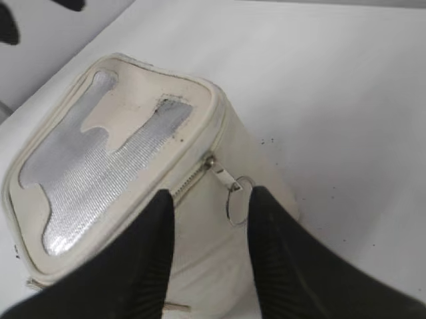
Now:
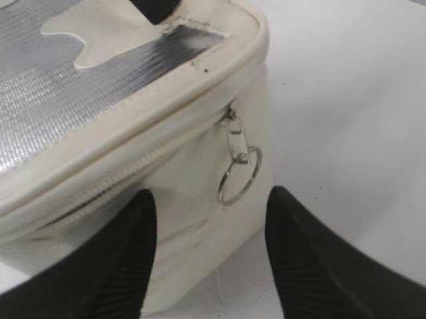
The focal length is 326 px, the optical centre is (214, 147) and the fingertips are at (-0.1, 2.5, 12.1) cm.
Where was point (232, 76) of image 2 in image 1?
[198, 139]
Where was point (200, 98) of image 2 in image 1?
[181, 160]
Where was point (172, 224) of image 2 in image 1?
[204, 245]
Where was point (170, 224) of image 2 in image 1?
[202, 245]
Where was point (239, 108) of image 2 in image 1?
[219, 152]
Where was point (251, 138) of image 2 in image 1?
[245, 170]
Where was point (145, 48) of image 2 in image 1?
[145, 126]
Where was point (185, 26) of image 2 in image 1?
[168, 100]
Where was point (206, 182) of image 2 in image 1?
[216, 213]
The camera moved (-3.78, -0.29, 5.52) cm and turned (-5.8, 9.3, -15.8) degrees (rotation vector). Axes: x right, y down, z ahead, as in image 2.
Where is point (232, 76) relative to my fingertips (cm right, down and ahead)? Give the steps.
Same point in image 1: (198, 139)
Lens distortion: small
Without the rotation = (198, 139) rotated by (5.8, -9.3, 15.8) degrees = (152, 94)
Shift in x = 152 - 232 = -80 px
Pixels from centre = 152 - 214 = -62 px
Depth = (focal length · move right - pixels from centre · move ahead) / shift = (326 · (-3.78) - (-62) · 5.52) / (-80) = (-1232.28 - (-342.24)) / (-80) = -890.04 / (-80) = 11.1 cm
Right of the camera = (x - centre x) · depth / focal length = (232 - 214) · 11.1 / 326 = 0.6 cm
Down from the camera = (y - centre y) · depth / focal length = (76 - 147) · 11.1 / 326 = -2.4 cm
From the fingertips = (right, down, depth) - fingertips = (0.6, -2.4, 11.1) - (-0.1, 2.5, 12.1) = (0.7, -4.9, -1.0) cm
Is that point where the fingertips would close? no
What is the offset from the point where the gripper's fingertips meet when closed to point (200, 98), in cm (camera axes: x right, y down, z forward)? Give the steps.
Same point in image 1: (181, 160)
Lens distortion: small
Without the rotation = (181, 160) rotated by (5.8, -9.3, 15.8) degrees = (129, 110)
Shift in x = 129 - 200 = -71 px
Pixels from centre = 129 - 214 = -85 px
Depth = (focal length · move right - pixels from centre · move ahead) / shift = (326 · (-3.78) - (-85) · 5.52) / (-71) = (-1232.28 - (-469.2)) / (-71) = -763.08 / (-71) = 10.7 cm
Right of the camera = (x - centre x) · depth / focal length = (200 - 214) · 10.7 / 326 = -0.5 cm
Down from the camera = (y - centre y) · depth / focal length = (98 - 147) · 10.7 / 326 = -1.6 cm
From the fingertips = (right, down, depth) - fingertips = (-0.5, -1.6, 10.7) - (-0.1, 2.5, 12.1) = (-0.4, -4.1, -1.4) cm
Is that point where the fingertips would close? no
